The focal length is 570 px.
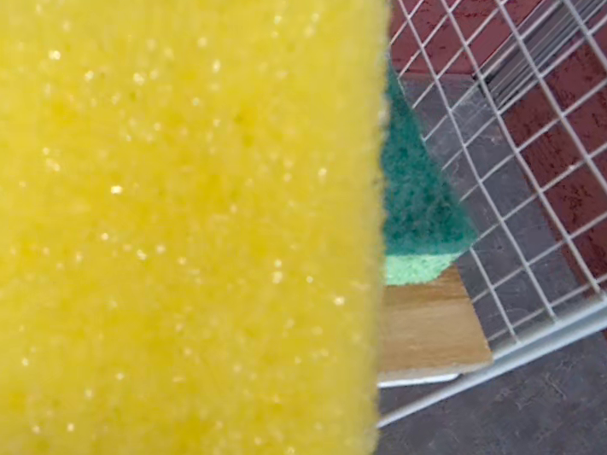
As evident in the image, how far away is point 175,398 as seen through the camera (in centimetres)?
6.3

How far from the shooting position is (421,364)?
182 millimetres

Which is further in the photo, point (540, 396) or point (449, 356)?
point (540, 396)

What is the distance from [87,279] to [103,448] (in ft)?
0.06

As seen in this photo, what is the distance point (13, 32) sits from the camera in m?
0.06

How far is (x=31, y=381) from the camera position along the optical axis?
0.06m

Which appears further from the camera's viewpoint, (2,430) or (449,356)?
(449,356)

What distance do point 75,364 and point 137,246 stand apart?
14mm

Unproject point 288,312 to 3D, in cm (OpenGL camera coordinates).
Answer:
(-0.2, -0.9, -6.9)

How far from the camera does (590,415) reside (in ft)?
1.87

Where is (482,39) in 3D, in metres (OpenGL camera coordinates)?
(0.173, 0.182, -0.743)

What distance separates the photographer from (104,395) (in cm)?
6.0

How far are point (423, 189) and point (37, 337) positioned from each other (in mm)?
142

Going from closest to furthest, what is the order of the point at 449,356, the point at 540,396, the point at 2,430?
the point at 2,430
the point at 449,356
the point at 540,396

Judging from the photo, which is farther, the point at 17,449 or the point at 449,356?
the point at 449,356

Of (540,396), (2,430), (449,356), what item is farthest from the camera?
(540,396)

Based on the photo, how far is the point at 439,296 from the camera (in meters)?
0.20

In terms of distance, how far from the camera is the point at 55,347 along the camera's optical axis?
0.191 ft

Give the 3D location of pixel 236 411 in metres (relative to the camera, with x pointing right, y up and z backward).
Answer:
(-0.008, -0.020, -0.066)

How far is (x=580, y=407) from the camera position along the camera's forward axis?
56.9 centimetres

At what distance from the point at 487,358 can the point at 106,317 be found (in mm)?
153

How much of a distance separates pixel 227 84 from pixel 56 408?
39mm
